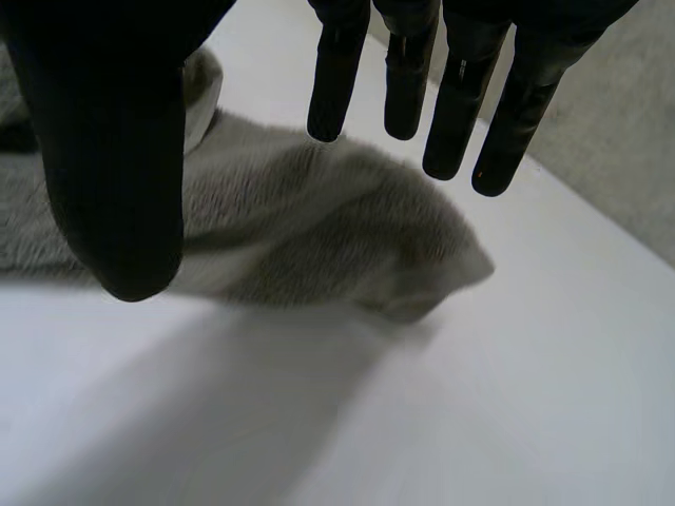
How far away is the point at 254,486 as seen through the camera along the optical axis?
0.173 m

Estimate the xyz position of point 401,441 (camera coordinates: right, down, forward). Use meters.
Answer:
(0.035, 0.101, 0.217)

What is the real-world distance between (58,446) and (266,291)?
11.7 centimetres

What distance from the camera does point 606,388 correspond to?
32.3cm

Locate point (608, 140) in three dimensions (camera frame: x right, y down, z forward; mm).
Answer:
(408, -162, 613)

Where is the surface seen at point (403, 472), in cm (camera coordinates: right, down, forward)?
(3.5, 11.1, 20.5)

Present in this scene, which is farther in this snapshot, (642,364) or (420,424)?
(642,364)

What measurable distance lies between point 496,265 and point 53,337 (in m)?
0.340

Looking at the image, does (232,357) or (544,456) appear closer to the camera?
(232,357)

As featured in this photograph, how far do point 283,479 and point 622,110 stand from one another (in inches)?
26.39

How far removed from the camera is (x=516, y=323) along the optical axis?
1.088ft

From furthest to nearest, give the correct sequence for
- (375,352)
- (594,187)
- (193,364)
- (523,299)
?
(594,187)
(523,299)
(375,352)
(193,364)

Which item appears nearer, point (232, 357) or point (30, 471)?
point (30, 471)

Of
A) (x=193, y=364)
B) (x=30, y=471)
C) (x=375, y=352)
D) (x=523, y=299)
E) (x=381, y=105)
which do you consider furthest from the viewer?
(x=381, y=105)

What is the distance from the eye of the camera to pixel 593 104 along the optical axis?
608mm

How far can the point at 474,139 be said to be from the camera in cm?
60.6

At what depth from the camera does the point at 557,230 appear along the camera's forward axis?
0.508 meters

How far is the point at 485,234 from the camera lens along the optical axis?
417 mm

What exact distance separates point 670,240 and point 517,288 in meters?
0.417

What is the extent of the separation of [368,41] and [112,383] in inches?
27.80

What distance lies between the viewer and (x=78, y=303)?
194mm

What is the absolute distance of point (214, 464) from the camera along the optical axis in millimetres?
174

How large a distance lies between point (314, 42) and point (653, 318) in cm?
54.6
